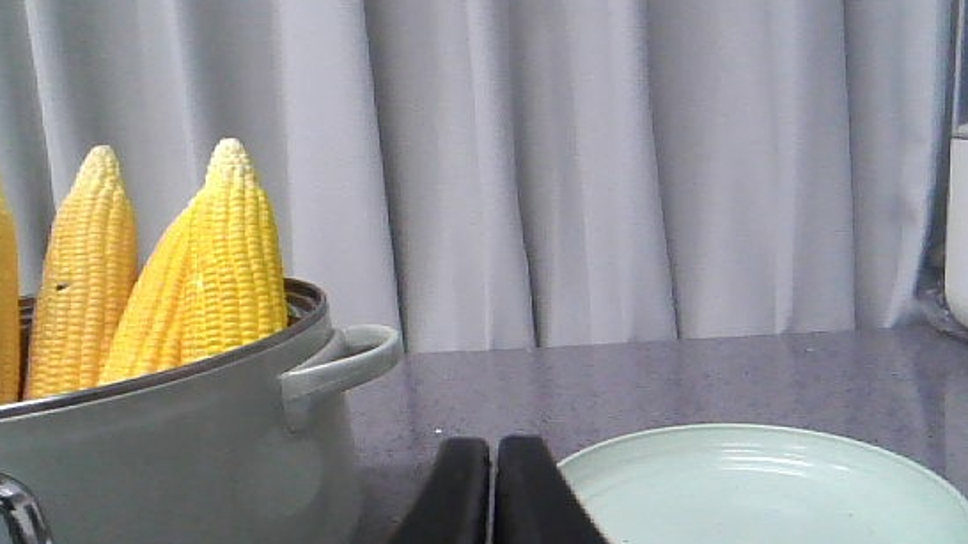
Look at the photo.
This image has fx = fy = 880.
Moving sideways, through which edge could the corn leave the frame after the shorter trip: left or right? left
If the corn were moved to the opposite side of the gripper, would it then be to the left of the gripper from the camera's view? no
